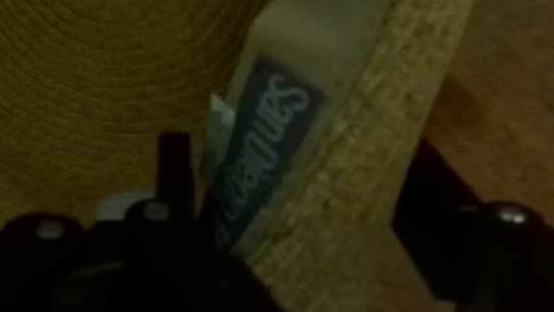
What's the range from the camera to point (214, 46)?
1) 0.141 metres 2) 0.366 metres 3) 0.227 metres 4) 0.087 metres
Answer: 3
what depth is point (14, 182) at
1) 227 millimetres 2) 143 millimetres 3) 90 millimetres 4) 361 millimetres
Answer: 1
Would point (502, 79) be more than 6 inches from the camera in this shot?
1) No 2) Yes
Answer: 2
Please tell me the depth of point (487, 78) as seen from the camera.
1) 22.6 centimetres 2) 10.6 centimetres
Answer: 1
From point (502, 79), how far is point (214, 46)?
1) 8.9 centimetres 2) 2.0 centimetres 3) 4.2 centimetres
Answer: 1
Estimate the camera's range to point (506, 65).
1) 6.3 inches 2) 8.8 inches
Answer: 2
